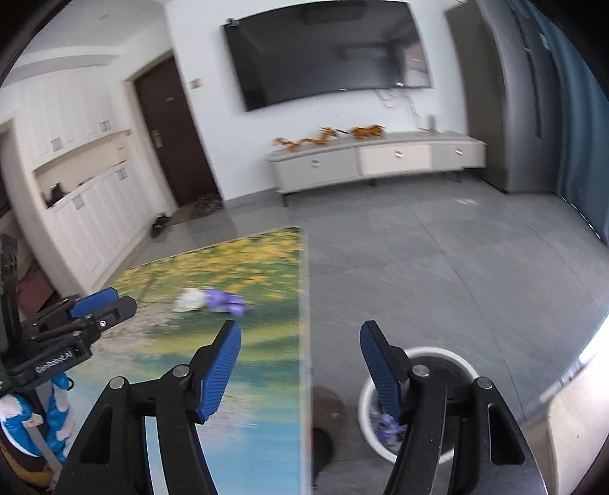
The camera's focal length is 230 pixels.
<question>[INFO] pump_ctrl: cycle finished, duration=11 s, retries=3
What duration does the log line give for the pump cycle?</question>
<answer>The log gives a duration of 11 s.</answer>
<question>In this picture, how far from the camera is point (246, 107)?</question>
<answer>1.50m</answer>
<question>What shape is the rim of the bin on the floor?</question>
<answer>Round</answer>
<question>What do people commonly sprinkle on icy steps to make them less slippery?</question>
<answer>Salt or sand</answer>
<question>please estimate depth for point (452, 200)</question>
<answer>1.36m</answer>
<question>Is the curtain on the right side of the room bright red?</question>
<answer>No, it's blue.</answer>
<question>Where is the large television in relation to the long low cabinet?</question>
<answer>The television is on the wall above the long low cabinet.</answer>
